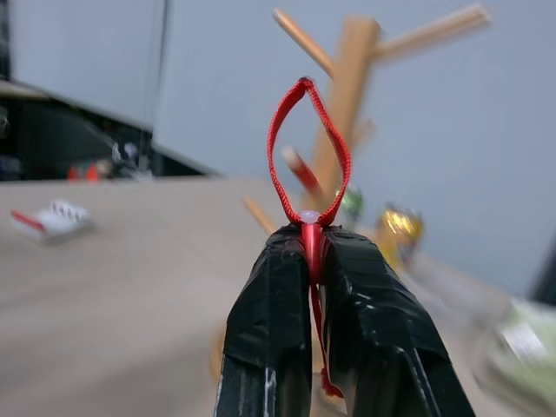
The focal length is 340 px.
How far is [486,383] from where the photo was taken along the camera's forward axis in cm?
32.8

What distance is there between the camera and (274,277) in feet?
0.221

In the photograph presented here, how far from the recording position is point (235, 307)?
65 mm

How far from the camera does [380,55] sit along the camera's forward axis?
200 mm

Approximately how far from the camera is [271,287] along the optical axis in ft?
0.212

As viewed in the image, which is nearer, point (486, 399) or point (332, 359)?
point (332, 359)

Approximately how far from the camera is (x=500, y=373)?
337mm

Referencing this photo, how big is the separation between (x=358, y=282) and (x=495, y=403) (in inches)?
13.66

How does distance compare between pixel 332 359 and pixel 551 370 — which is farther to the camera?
pixel 551 370

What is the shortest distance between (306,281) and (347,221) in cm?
46.8

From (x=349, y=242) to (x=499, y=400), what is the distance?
0.344m

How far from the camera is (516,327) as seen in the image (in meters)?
0.343

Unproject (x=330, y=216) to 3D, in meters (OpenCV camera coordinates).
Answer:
(0.017, 0.003, 0.103)

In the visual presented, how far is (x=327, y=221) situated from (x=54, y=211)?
0.495 metres

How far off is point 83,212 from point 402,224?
0.444 metres

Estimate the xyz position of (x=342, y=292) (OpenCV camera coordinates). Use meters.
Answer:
(0.013, 0.016, 0.066)

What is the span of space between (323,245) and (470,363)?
362 millimetres

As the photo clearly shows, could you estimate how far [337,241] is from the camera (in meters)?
0.080

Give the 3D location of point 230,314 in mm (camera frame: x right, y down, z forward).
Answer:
(-8, 20, 64)

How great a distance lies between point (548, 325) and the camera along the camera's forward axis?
0.334 metres
